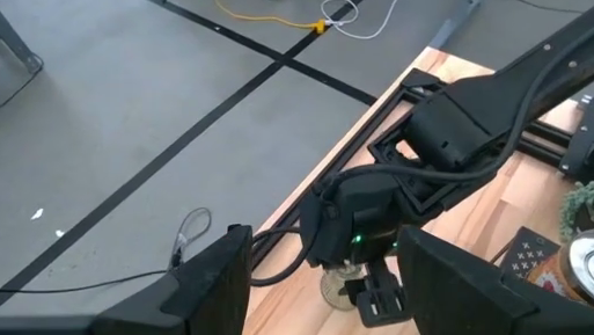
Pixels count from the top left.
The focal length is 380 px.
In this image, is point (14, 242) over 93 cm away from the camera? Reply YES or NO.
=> YES
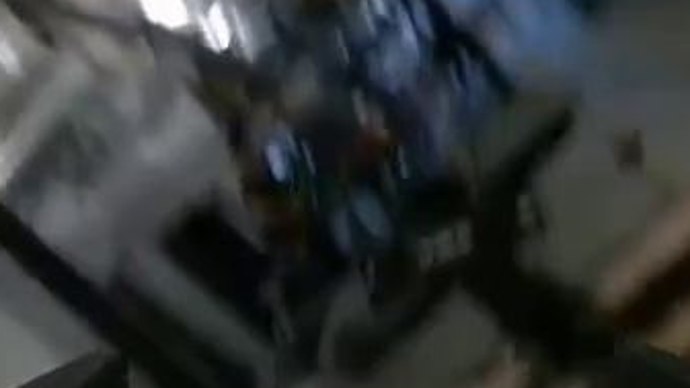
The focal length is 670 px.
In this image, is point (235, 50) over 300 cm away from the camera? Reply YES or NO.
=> YES
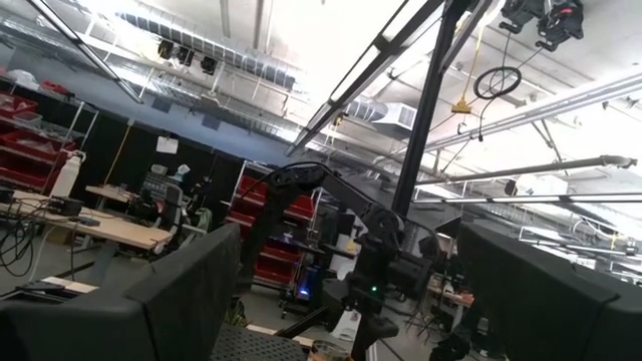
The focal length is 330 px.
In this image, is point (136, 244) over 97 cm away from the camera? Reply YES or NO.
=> YES
